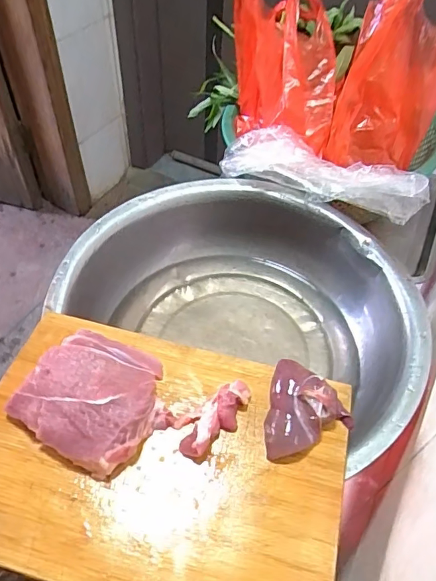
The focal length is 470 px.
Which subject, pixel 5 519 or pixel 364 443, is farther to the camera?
pixel 364 443

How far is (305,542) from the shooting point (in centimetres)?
36.7

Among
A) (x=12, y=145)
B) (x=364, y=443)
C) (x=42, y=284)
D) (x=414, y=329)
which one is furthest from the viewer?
(x=12, y=145)

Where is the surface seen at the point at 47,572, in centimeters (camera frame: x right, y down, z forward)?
(-12.8, 21.1, 34.8)

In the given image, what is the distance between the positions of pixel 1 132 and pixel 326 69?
125.3cm

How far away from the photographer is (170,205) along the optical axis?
0.658 meters

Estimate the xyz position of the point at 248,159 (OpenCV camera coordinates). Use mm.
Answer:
(43, -187, 666)

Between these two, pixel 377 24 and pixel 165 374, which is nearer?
pixel 165 374

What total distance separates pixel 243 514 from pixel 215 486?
0.032 metres

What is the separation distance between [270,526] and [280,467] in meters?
0.049

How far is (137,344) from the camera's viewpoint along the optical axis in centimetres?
47.9

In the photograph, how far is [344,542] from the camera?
0.540m

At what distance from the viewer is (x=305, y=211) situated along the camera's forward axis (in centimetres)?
67.3

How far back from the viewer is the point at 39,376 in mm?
417

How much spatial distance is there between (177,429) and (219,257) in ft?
1.121

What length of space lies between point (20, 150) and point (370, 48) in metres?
1.267

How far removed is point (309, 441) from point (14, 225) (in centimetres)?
154.2

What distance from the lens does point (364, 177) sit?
2.144ft

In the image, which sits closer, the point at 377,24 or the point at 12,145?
the point at 377,24

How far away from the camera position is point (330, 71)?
27.49 inches

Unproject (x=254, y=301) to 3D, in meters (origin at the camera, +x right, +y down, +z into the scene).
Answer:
(0.053, 0.016, 0.683)

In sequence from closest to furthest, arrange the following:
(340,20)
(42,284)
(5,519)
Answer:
1. (5,519)
2. (340,20)
3. (42,284)

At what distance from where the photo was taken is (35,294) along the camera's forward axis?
4.399 ft
